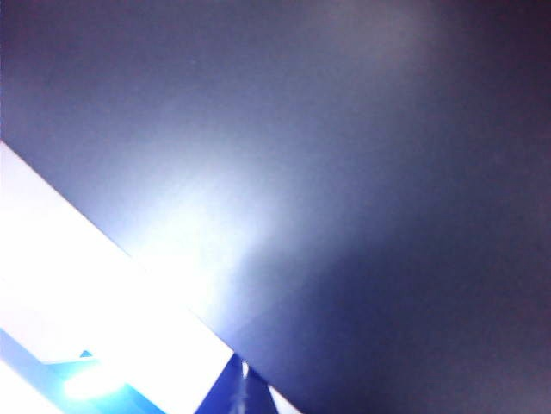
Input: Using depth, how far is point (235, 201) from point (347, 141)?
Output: 29 mm.
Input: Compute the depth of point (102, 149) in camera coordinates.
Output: 97 mm.
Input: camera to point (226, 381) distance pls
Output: 85 mm.
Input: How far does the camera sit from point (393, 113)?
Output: 86 mm.
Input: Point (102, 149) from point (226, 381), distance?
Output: 62 mm.
